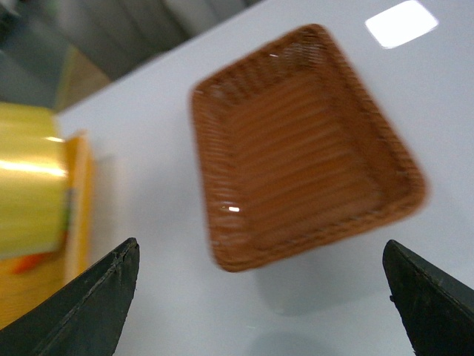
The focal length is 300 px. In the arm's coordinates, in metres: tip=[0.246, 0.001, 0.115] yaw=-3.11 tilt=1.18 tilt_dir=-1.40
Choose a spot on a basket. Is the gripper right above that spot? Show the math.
Basket: at (296, 156)
Going straight down, the gripper lands at: (321, 348)
Error right in the image ≈ 0.003 m
Error up in the image ≈ 0.237 m
Image right, in the arm's axes = (cos(yaw), sin(yaw)) = (cos(-3.11), sin(-3.11)) = (-1.000, -0.032)
Image up, in the arm's axes = (-sin(yaw), cos(yaw)) = (0.032, -1.000)
Move = error right × image right + error up × image up = 0.003 × (-1.000, -0.032) + 0.237 × (0.032, -1.000) = (0.005, -0.237) m
Target = tip + move = (0.246, 0.001) + (0.005, -0.237) = (0.251, -0.236) m
Length of the move = √(0.005² + (-0.237)²) = 0.237 m
Lined up (within 0.02 m)? 0.237 ≥ 0.02, so no
